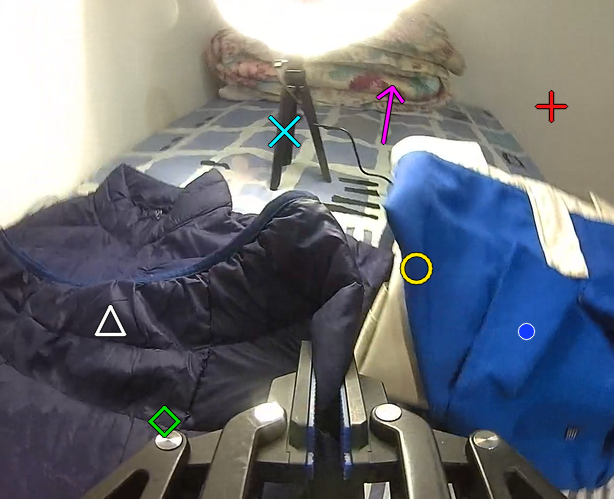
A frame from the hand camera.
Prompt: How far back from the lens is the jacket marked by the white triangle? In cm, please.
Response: 20.2 cm

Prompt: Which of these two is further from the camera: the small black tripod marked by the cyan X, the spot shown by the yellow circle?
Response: the small black tripod marked by the cyan X

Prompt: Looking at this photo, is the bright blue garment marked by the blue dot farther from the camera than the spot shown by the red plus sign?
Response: no

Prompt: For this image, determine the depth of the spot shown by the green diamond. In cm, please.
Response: 16.0 cm

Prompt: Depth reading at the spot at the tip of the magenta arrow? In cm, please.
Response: 79.4 cm

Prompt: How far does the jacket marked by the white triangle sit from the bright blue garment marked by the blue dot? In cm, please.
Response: 28.6 cm

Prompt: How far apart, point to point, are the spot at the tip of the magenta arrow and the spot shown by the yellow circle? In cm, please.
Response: 77.6 cm

